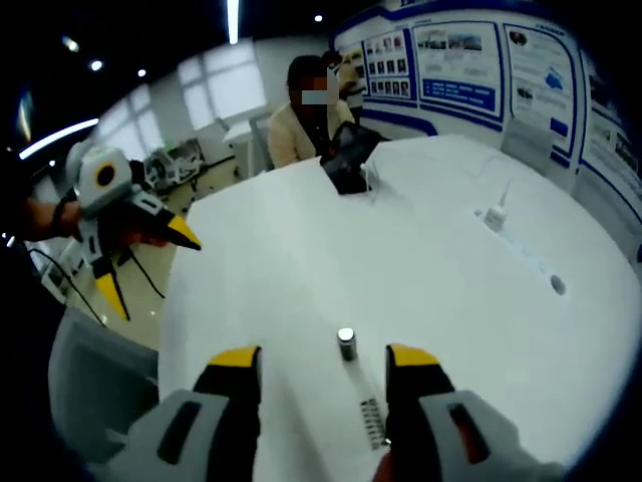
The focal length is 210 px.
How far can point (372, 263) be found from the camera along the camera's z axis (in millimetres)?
282

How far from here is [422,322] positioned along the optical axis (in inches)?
8.11

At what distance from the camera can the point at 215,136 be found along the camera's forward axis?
3371mm

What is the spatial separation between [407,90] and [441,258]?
9.400 feet

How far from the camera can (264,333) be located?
22.7 centimetres

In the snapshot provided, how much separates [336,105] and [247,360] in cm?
94.6

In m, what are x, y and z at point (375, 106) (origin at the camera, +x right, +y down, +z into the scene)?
(0.833, -2.301, 2.792)

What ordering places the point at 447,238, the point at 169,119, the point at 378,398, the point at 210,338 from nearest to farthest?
the point at 378,398
the point at 210,338
the point at 447,238
the point at 169,119

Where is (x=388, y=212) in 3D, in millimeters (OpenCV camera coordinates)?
(115, -65, 362)

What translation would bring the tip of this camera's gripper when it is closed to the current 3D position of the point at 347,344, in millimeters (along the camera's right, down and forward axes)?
(15, 16, 31)

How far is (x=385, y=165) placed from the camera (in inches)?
20.52

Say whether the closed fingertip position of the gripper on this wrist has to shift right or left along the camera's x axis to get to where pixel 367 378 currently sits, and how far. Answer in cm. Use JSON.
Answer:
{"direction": "right", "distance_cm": 3.8}

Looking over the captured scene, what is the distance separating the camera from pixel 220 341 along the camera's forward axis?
0.222 meters

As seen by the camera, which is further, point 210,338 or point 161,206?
point 210,338

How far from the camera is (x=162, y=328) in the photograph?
0.789ft

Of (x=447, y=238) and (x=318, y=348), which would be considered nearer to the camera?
(x=318, y=348)

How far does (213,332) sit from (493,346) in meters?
0.341

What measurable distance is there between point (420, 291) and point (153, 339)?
5.665 ft

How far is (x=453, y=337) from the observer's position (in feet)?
0.600

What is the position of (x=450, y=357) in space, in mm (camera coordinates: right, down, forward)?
(131, 113, 168)

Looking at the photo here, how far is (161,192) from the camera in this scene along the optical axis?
310.8 centimetres

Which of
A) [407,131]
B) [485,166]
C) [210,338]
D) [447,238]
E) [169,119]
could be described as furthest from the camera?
[169,119]

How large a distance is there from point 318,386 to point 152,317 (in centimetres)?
179.0

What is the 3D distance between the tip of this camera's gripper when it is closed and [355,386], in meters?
0.087

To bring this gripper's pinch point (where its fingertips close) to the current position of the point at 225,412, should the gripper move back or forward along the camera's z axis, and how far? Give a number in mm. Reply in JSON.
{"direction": "back", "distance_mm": 74}

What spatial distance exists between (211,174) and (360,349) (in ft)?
13.598

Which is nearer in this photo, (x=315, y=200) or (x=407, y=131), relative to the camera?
(x=315, y=200)
